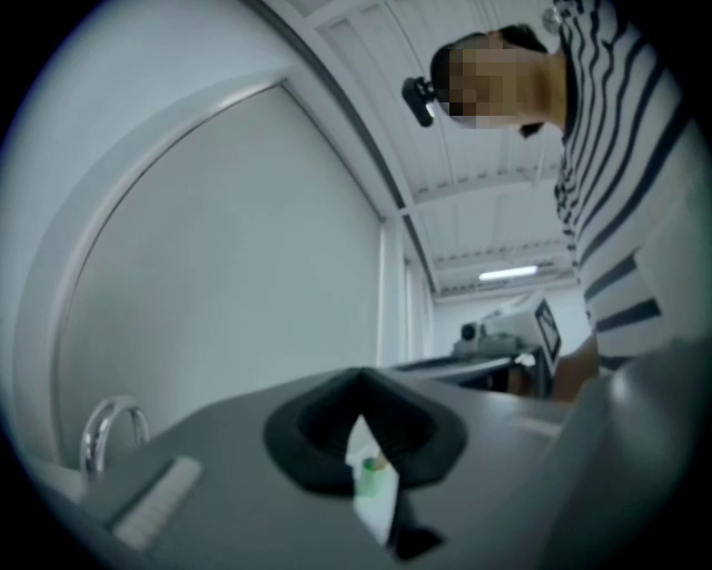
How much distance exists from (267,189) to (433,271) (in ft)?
10.072

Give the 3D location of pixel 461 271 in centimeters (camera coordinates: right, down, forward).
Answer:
(202.2, -26.4, 302.3)

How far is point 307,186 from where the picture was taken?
0.815 m

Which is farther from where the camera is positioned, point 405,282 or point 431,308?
point 431,308

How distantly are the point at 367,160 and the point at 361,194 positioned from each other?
309mm

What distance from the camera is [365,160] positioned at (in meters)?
1.250

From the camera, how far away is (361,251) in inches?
50.74

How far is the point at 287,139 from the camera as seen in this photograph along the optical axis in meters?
0.698

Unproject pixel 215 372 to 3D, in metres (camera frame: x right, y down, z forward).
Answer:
(-0.398, 0.244, 0.350)

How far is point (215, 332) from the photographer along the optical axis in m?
0.377

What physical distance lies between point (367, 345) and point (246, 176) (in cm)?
117.9

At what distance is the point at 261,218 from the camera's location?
1.842 feet

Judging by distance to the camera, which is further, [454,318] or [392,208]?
[454,318]

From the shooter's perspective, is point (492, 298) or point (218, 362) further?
point (492, 298)

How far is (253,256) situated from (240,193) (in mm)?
240

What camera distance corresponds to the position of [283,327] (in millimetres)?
591

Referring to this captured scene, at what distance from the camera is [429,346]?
10.071 ft

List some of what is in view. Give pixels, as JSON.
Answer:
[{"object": "green cup", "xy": [373, 475]}]
